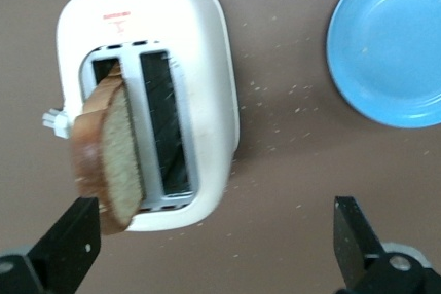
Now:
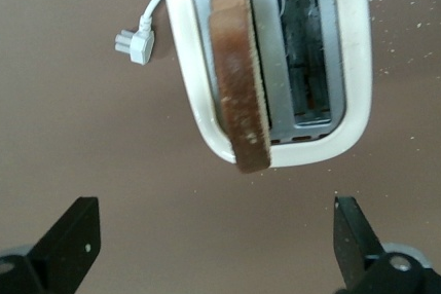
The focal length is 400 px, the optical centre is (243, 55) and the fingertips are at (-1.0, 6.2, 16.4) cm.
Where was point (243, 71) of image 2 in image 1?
[93, 159]
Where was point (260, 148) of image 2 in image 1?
[109, 215]
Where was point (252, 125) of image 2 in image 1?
[101, 198]
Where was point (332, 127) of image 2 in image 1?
[191, 199]
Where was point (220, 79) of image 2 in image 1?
[76, 164]
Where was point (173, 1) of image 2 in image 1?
[68, 98]
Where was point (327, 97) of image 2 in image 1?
[188, 174]
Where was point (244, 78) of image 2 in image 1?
[92, 164]
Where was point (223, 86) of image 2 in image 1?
[78, 169]
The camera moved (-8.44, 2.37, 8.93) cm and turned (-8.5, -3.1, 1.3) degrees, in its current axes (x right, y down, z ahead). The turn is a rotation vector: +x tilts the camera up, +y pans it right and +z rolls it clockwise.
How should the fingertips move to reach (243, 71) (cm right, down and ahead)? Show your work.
In image 1: (93, 159)
Lens distortion: small
With the camera's turn undone = (93, 159) rotated by (8.5, 3.1, -1.3) degrees = (123, 99)
Parallax in x = 123 − 243 = -120 px
Pixels from centre = 123 − 243 = -120 px
Depth = (focal length × move right − pixels from centre × move ahead) ÷ parallax = (400 × (-8.44) − (-120) × 8.93) ÷ (-120) = (-3376 − (-1071.6)) ÷ (-120) = -2304.4 ÷ (-120) = 19.2 cm
Right of the camera = (x − centre x) × depth ÷ focal length = (243 − 243) × 19.2 ÷ 400 = 0.0 cm
Down from the camera = (y − centre y) × depth ÷ focal length = (71 − 55) × 19.2 ÷ 400 = 0.8 cm
From the fingertips = (right, down, depth) − fingertips = (0.0, 0.8, 19.2) − (-1.0, 6.2, 16.4) = (1.0, -5.4, 2.8) cm
Between the fingers? no
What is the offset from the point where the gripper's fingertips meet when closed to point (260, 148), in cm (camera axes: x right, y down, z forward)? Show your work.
In image 1: (109, 215)
Lens distortion: small
With the camera's turn undone = (109, 215) rotated by (8.5, 3.1, -1.3) degrees = (141, 150)
Parallax in x = 141 − 260 = -119 px
Pixels from centre = 141 − 243 = -102 px
Depth = (focal length × move right − pixels from centre × move ahead) ÷ parallax = (400 × (-8.44) − (-102) × 8.93) ÷ (-119) = (-3376 − (-910.86)) ÷ (-119) = -2465.14 ÷ (-119) = 20.7 cm
Right of the camera = (x − centre x) × depth ÷ focal length = (260 − 243) × 20.7 ÷ 400 = 0.9 cm
Down from the camera = (y − centre y) × depth ÷ focal length = (148 − 55) × 20.7 ÷ 400 = 4.8 cm
From the fingertips = (right, down, depth) − fingertips = (0.9, 4.8, 20.7) − (-1.0, 6.2, 16.4) = (1.9, -1.4, 4.3) cm
Between the fingers? no
